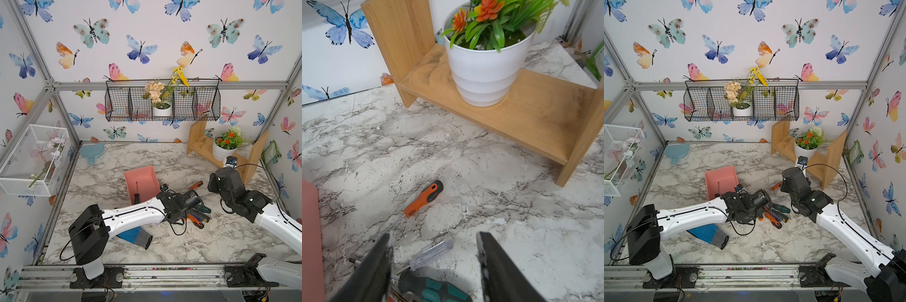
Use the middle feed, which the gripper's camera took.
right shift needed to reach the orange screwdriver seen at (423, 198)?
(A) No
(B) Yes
(A) No
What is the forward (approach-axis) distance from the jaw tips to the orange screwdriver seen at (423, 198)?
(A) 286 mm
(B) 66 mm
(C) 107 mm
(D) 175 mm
(D) 175 mm
